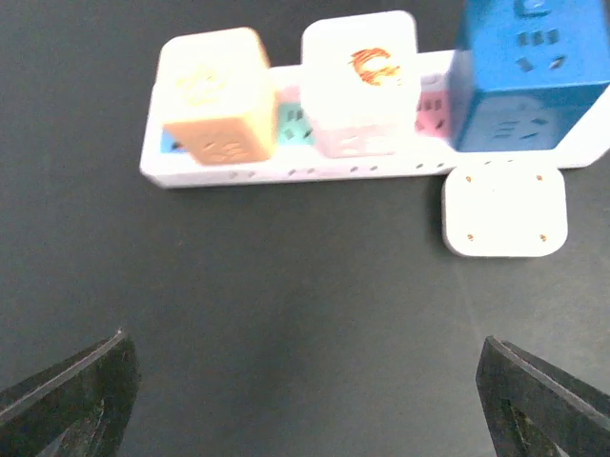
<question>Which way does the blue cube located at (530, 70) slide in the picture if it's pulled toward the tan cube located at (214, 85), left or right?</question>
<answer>left</answer>
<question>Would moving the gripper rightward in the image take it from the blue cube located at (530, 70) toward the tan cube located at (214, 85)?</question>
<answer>no</answer>
